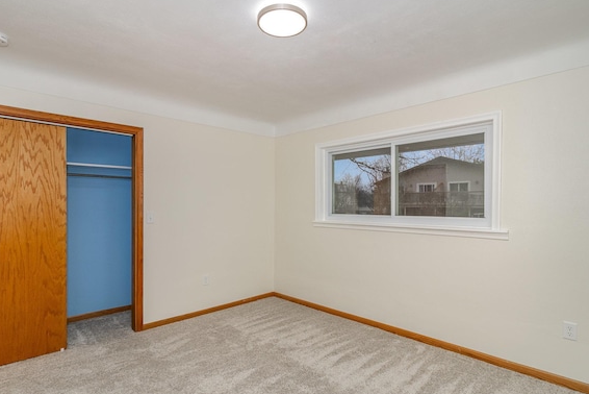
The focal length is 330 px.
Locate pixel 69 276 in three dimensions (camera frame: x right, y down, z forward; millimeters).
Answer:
(-2454, 866, 3577)

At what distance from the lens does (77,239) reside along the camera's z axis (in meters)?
3.63

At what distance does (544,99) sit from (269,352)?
2.93 meters

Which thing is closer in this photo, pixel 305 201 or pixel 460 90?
pixel 460 90

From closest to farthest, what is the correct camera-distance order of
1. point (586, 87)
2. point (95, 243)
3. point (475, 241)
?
point (586, 87) < point (475, 241) < point (95, 243)

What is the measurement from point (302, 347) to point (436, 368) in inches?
43.3

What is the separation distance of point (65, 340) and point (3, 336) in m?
0.44

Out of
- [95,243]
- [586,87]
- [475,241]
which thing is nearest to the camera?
[586,87]

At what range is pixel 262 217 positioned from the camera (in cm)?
453

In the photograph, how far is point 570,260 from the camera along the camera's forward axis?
236cm

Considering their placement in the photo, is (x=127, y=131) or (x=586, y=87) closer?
(x=586, y=87)

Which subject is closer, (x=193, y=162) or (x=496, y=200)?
(x=496, y=200)

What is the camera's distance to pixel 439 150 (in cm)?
317

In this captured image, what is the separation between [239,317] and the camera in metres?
3.74

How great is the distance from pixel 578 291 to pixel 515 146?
3.64 ft

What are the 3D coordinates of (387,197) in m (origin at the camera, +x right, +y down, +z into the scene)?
(1.00, 0.01, 3.58)

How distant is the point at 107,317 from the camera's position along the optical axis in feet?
12.3

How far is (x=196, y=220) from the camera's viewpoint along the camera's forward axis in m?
3.85

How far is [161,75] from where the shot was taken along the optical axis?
2861 mm

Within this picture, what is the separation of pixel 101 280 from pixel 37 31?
8.93 feet

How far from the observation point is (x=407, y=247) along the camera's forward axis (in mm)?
3247

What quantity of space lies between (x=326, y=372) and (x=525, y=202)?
1.99 metres

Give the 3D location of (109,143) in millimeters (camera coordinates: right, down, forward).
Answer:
(-2163, -627, 3859)
